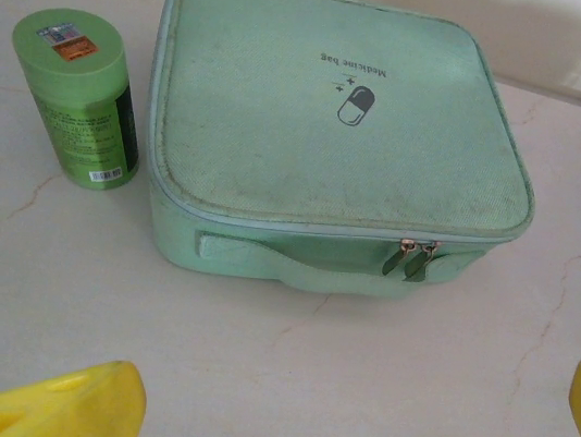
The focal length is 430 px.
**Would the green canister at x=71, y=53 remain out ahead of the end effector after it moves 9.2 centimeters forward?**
yes

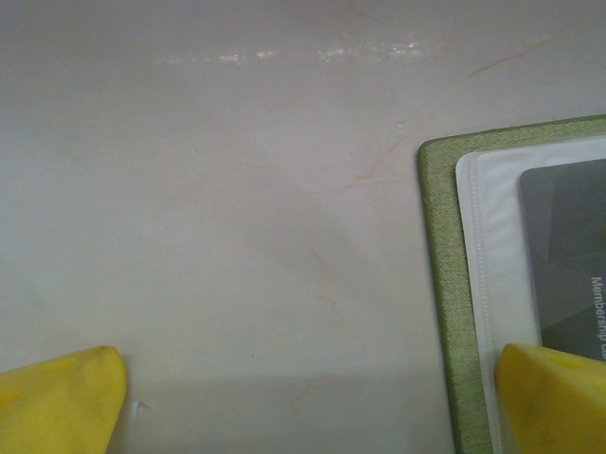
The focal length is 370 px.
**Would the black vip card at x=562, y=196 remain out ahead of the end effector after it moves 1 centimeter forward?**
yes

